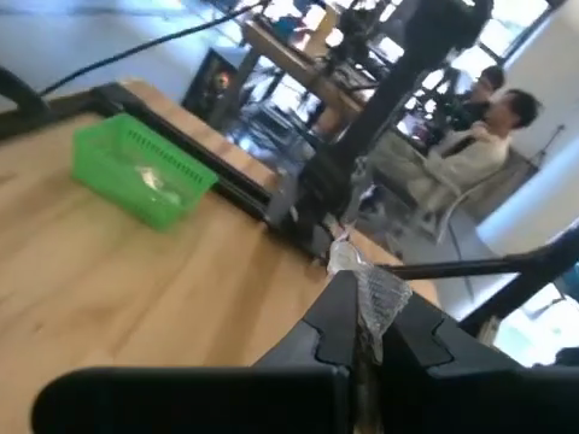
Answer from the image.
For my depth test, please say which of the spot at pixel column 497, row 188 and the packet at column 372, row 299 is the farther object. spot at pixel column 497, row 188
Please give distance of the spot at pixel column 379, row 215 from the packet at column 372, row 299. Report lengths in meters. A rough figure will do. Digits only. 2.55
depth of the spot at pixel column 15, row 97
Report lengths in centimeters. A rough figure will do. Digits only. 50
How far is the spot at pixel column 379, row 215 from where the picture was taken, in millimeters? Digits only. 2563
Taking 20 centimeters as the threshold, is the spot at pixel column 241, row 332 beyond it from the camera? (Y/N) Y
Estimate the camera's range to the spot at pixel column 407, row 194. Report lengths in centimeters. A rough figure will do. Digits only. 228
